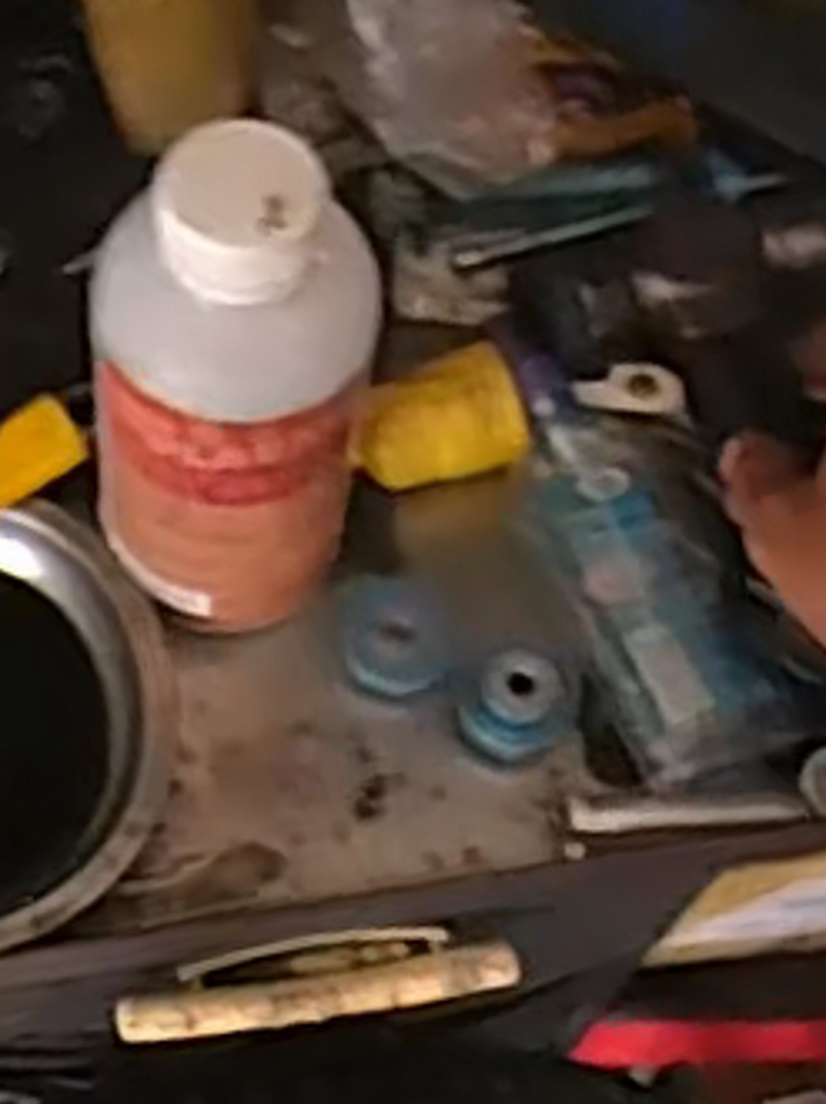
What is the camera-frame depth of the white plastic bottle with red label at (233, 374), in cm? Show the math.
Edge pixels: (240, 118), (240, 633)
Actual size across the line of sight: about 14.0 cm
Size in the image = 633 - 118 = 515 px
Focal length: about 1970 px
Distance = focal length * actual size / size in the image = 1970 * 14.0 / 515 = 53.6 cm
